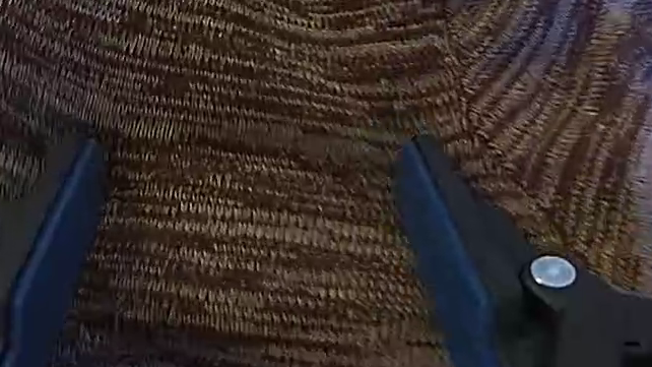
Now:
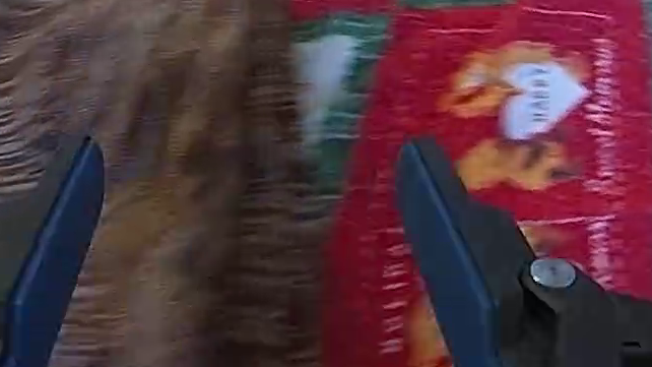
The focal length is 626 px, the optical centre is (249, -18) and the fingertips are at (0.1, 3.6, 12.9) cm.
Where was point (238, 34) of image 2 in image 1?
out of view
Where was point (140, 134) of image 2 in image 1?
[558, 6]
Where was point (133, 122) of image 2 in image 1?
out of view
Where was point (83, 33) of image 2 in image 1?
out of view
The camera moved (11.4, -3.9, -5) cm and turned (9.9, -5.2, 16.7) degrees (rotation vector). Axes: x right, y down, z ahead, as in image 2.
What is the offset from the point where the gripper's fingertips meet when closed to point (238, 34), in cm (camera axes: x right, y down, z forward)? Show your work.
In image 1: out of view, so can't triangulate
Depth: about 19.1 cm
Right of the camera = (x - centre x) * depth / focal length = (238 - 249) * 19.1 / 626 = -0.3 cm
Down from the camera = (y - centre y) * depth / focal length = (34 - (-18)) * 19.1 / 626 = 1.6 cm
Offset = (right, down, depth) - fingertips = (-0.3, 1.6, 19.1) - (0.1, 3.6, 12.9) = (-0.4, -2.0, 6.2) cm
If I closed now, would that point be between the fingertips? no
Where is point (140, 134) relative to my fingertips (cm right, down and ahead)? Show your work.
In image 1: (558, 6)
Lens distortion: large, but it mostly cancels out here
Without the rotation = (558, 6) rotated by (-9.9, 5.2, -16.7) degrees = (644, 14)
Parallax in x = 644 - 140 = 504 px
Pixels from centre = 644 - 249 = 395 px
Depth = (focal length * move right - pixels from centre * move ahead) / parallax = (626 * 11.4 - 395 * (-5)) / 504 = (7136.4 - (-1975)) / 504 = 9111.4 / 504 = 18.1 cm
Right of the camera: about -3.2 cm
Down from the camera: about 4.6 cm
Offset = (right, down, depth) - fingertips = (-3.2, 4.6, 18.1) - (0.1, 3.6, 12.9) = (-3.3, 1.0, 5.2) cm
If I closed now, would that point be between the fingertips? no
